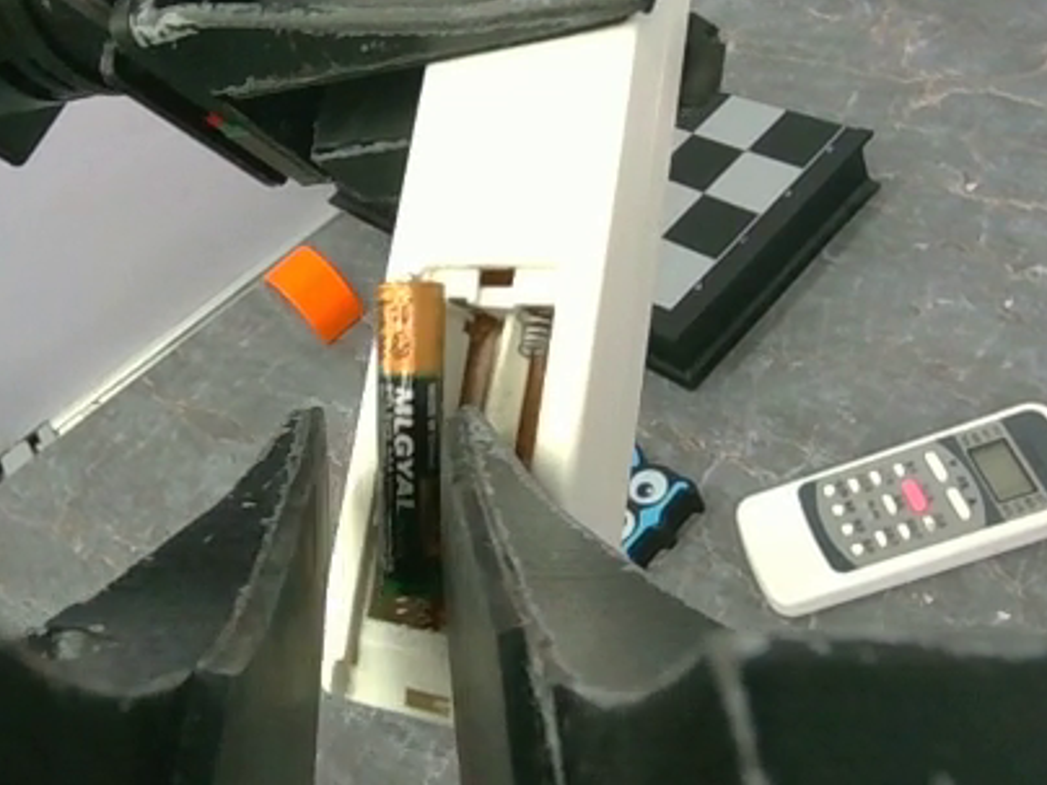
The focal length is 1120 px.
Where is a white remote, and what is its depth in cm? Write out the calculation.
Position in the image: (980, 490)
Edges: (901, 445), (943, 571)
Size in the image = √((943 - 901)² + (571 - 445)²) = 133 px
Actual size ≈ 5.4 cm
Distance = focal length · actual size / size in the image = 1120 · 5.4 / 133 = 45.5 cm
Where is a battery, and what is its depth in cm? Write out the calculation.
Position in the image: (415, 312)
Edges: (405, 594), (413, 283)
Size in the image = √((413 - 405)² + (594 - 283)²) = 311 px
Actual size ≈ 4.2 cm
Distance = focal length · actual size / size in the image = 1120 · 4.2 / 311 = 15.1 cm
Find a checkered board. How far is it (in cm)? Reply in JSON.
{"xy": [765, 193], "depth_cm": 55.9}
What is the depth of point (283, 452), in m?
0.13
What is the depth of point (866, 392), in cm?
50.5
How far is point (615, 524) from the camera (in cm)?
15.0
